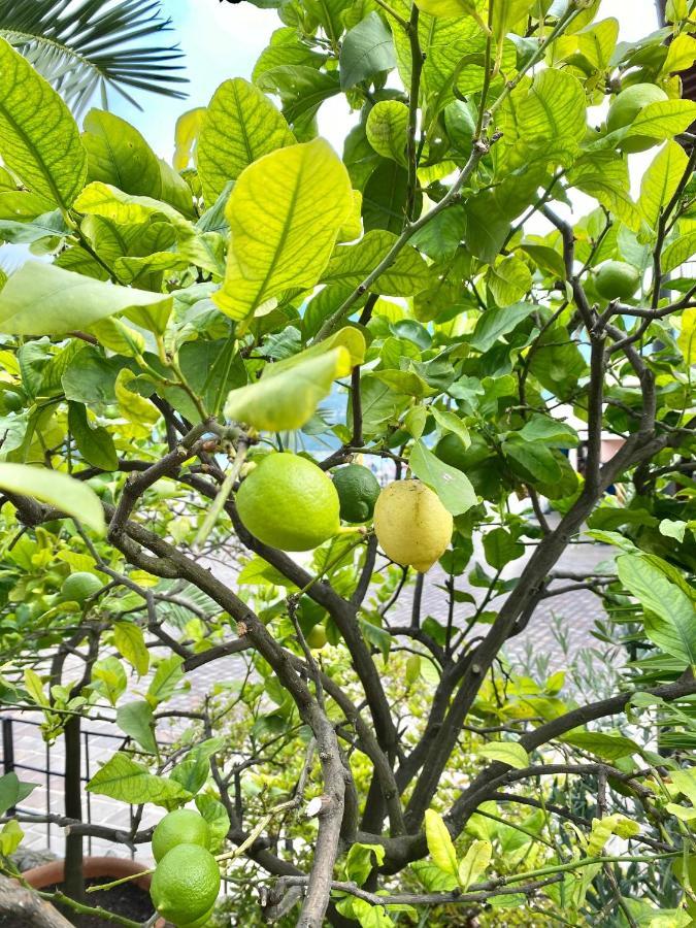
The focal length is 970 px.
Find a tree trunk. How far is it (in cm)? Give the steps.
Position in the image: (73, 810)
Opposite edges: (73, 718), (73, 897)
Apparent size = 897 - 718 = 179 px
True size ~ 31.7 cm
Depth = focal length * true size / apparent size = 970 * 31.7 / 179 = 171.8 cm
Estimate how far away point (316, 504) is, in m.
0.592
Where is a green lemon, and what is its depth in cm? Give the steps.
Position in the image: (289, 503)
Opposite edges: (246, 477), (338, 531)
Apparent size = sqrt((338 - 246)**2 + (531 - 477)**2) = 107 px
True size ~ 6.4 cm
Depth = focal length * true size / apparent size = 970 * 6.4 / 107 = 58.0 cm
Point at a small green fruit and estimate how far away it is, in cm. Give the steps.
Position in the image: (631, 111)
Opposite edges: (624, 151), (641, 84)
Apparent size = sqrt((641 - 624)**2 + (151 - 84)**2) = 69 px
True size ~ 5.9 cm
Depth = focal length * true size / apparent size = 970 * 5.9 / 69 = 82.9 cm
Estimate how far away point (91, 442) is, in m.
0.866
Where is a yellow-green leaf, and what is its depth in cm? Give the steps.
Position in the image: (283, 225)
Opposite edges: (233, 318), (326, 142)
Apparent size = sqrt((326 - 233)**2 + (318 - 142)**2) = 199 px
True size ~ 10.8 cm
Depth = focal length * true size / apparent size = 970 * 10.8 / 199 = 52.6 cm
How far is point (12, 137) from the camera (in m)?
0.619
